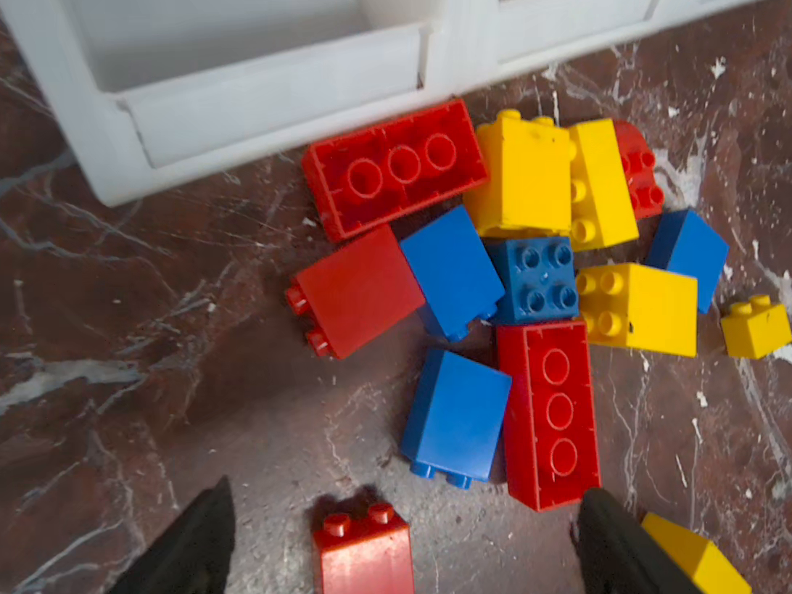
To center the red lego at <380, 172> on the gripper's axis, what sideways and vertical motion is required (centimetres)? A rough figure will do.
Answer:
left by 1 centimetre, up by 3 centimetres
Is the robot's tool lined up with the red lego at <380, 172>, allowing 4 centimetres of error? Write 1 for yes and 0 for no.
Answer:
1
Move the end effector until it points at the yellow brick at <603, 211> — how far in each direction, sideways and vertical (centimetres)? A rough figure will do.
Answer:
right by 8 centimetres, up by 1 centimetre
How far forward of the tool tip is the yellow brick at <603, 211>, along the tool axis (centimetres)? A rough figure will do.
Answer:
around 12 centimetres
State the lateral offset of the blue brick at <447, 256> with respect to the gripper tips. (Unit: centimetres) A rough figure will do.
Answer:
right by 2 centimetres
